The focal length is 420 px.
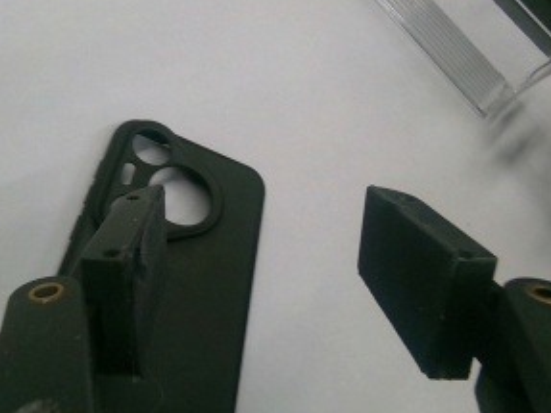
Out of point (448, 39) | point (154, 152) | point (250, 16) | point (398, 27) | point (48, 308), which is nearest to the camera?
point (48, 308)

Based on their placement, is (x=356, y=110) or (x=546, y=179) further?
(x=546, y=179)

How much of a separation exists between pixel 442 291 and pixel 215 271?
11.4 centimetres

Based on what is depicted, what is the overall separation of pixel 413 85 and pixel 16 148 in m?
0.300

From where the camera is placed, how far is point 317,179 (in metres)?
0.247

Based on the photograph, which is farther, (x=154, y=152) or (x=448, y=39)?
(x=448, y=39)

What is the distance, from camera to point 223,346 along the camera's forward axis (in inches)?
6.57

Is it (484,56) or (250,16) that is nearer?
(250,16)

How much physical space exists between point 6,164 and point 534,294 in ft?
0.571

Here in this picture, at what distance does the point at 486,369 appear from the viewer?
0.075 m

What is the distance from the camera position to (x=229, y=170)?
0.206m

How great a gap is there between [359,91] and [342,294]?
0.522 feet

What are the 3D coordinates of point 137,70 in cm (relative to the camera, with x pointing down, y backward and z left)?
(-7.2, -21.3, 7.3)

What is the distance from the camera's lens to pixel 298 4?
0.320m

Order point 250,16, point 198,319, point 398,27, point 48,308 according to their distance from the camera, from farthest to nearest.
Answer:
1. point 398,27
2. point 250,16
3. point 198,319
4. point 48,308

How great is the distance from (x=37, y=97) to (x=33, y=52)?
2.6 centimetres

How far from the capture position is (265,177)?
22.7 cm

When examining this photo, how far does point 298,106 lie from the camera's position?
267mm

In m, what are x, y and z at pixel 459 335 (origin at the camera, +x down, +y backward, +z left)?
(0.023, -0.080, -0.033)

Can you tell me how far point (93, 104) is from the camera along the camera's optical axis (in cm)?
18.9

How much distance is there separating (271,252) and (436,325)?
0.131m

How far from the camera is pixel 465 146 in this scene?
352 millimetres

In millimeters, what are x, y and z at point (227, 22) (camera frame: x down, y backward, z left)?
(-119, -269, 32)
